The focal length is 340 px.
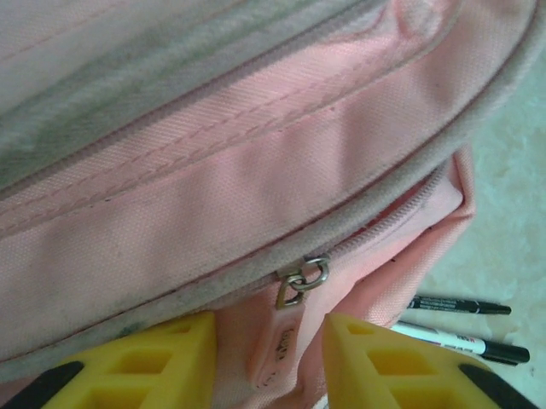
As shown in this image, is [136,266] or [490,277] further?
[490,277]

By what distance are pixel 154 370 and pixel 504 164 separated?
33.0 centimetres

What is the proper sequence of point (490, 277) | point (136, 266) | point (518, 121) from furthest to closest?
point (518, 121) > point (490, 277) > point (136, 266)

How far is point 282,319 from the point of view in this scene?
87mm

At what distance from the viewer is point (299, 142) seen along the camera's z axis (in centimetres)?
7.7

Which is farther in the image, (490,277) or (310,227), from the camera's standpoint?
(490,277)

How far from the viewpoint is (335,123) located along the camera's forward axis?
0.078 meters

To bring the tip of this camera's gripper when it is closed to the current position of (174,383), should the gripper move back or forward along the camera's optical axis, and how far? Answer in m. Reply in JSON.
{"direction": "back", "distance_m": 0.034}

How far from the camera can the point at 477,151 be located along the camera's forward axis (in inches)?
11.26

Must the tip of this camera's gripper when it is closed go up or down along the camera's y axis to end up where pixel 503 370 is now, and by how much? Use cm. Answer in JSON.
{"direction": "down", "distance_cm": 8.4}

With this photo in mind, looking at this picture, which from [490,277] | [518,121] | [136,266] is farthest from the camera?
[518,121]

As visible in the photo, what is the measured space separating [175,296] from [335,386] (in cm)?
4.5

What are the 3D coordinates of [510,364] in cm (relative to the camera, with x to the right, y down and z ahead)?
(17.6, 11.4, 24.0)

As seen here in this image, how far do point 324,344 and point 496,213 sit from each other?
0.255m

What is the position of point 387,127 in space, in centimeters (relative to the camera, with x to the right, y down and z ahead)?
(2.7, -1.8, 7.6)

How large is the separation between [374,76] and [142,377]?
0.270 feet

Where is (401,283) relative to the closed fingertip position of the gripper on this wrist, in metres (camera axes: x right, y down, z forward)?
(0.047, -0.007, 0.026)

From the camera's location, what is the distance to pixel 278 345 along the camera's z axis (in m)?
0.091

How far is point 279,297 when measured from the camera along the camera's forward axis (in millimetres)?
83

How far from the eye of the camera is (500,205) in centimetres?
28.0

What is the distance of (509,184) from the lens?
0.290m

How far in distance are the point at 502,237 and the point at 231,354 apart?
0.270 metres

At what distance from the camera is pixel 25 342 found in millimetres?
72

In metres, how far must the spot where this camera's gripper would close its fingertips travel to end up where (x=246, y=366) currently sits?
0.013

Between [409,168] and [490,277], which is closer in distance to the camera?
[409,168]

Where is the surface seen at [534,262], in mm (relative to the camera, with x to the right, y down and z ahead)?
(223, 46, 277)
